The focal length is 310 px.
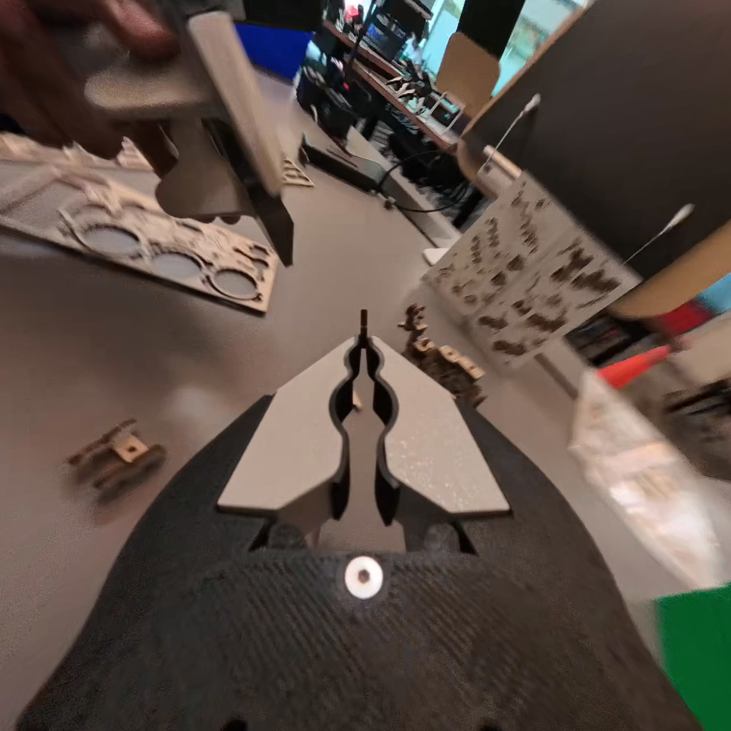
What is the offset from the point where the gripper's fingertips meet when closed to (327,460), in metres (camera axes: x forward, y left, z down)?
(-0.078, 0.009, 0.037)

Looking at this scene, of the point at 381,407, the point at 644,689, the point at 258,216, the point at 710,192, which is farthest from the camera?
the point at 710,192

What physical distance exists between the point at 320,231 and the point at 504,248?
0.226 m

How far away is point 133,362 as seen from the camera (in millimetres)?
174

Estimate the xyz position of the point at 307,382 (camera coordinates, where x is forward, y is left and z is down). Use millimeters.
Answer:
(101, 19, 6)

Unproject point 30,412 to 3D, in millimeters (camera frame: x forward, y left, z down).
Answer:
(138, 151, 21)

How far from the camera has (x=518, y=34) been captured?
164.29 inches

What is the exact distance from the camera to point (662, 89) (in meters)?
0.335

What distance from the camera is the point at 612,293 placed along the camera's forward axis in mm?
337

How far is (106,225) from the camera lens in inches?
8.67

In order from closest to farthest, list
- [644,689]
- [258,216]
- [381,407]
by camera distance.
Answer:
[644,689] → [381,407] → [258,216]

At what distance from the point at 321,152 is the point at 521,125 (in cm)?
28.3

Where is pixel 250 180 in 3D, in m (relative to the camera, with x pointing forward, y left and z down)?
(0.168, 0.063, -0.102)

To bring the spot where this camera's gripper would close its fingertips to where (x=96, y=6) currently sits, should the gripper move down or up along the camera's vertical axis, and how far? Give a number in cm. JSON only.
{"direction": "up", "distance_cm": 12.2}

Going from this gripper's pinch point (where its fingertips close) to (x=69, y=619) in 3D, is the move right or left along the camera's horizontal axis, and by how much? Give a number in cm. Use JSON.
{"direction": "left", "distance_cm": 10.6}

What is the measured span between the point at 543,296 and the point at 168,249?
0.390 meters

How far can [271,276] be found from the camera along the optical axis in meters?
0.276

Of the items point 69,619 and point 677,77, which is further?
point 677,77

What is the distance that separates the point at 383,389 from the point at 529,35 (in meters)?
6.530

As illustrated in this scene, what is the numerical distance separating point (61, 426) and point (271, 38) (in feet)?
2.987

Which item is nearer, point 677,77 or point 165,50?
point 165,50

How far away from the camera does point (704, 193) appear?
318 mm

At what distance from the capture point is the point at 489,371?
379mm

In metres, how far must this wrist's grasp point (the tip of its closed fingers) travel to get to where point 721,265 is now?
0.414

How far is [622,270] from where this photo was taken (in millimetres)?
331

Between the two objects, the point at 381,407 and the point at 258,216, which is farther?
the point at 258,216

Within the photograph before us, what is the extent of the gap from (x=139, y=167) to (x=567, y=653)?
1.281ft
